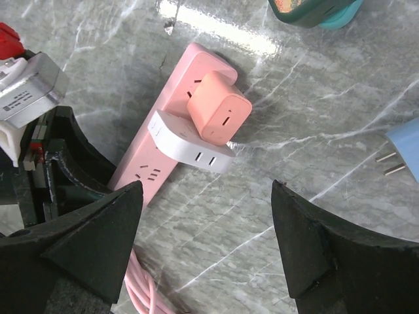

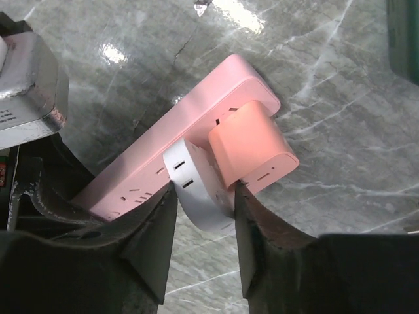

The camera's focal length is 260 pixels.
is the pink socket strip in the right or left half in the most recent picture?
left
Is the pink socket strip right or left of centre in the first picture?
left
